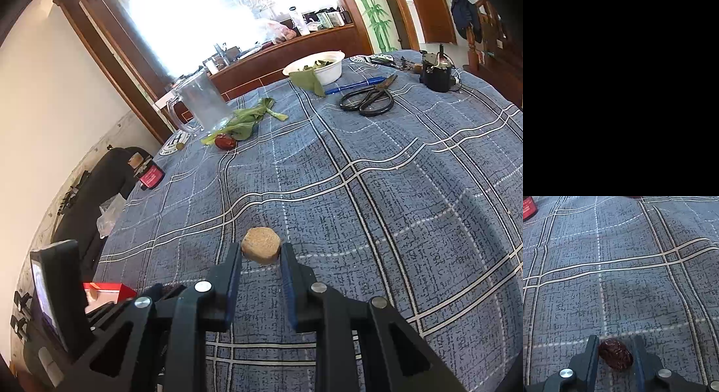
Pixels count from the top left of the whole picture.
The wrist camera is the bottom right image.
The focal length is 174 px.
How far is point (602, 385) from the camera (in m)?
0.111
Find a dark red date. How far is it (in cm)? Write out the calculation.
Location: (615, 354)
Opposite edges: (603, 340), (628, 368)
Size in pixels = √((628 - 603)² + (368 - 340)²) = 38 px
Actual size ≈ 2.6 cm
Distance = focal length · actual size / size in pixels = 174 · 2.6 / 38 = 11.9 cm
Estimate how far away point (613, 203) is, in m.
0.248
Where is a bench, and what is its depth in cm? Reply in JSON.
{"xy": [674, 280], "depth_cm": 15.3}
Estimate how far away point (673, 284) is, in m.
0.151
